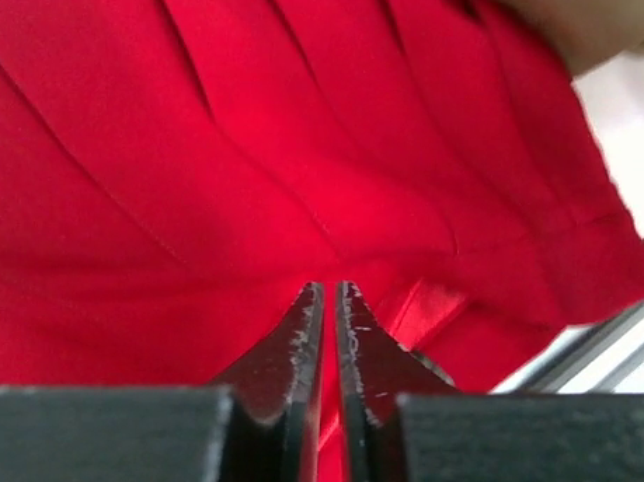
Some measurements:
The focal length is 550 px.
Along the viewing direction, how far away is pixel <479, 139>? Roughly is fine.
That's 23 cm.

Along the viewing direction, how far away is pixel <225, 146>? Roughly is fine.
That's 20 cm.

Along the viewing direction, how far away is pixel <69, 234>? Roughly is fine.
That's 19 cm.

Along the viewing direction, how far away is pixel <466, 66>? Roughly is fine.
That's 23 cm.

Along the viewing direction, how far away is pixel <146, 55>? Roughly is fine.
That's 20 cm.

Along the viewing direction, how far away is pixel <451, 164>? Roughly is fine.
That's 23 cm.

